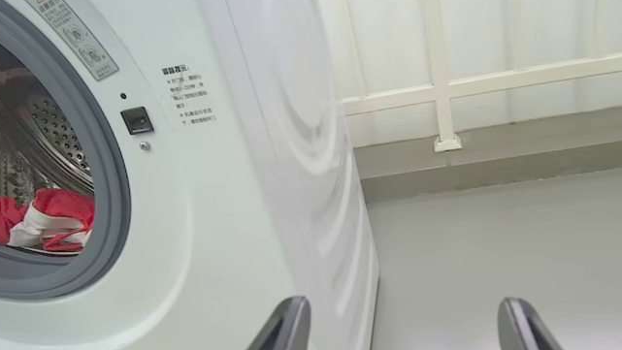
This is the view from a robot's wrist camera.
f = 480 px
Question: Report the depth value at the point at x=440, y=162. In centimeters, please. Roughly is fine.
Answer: 116 centimeters.

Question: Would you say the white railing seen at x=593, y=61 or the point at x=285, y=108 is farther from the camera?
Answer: The white railing seen at x=593, y=61.

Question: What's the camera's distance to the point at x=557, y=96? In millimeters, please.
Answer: 1242 millimeters.

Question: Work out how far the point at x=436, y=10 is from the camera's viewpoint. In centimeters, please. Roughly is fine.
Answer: 110 centimeters.

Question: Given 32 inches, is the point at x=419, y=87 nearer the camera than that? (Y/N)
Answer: N.

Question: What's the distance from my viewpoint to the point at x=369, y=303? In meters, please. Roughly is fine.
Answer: 0.79 meters.

